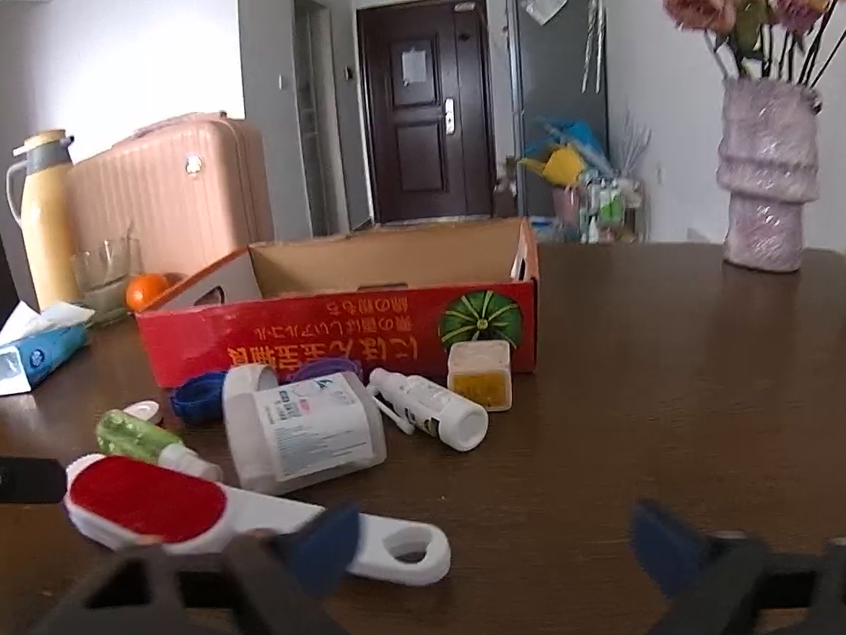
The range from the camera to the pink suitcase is 58.6 cm.
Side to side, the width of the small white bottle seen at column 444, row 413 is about 2.8 cm.
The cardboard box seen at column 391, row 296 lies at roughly 36.1 cm from the camera.
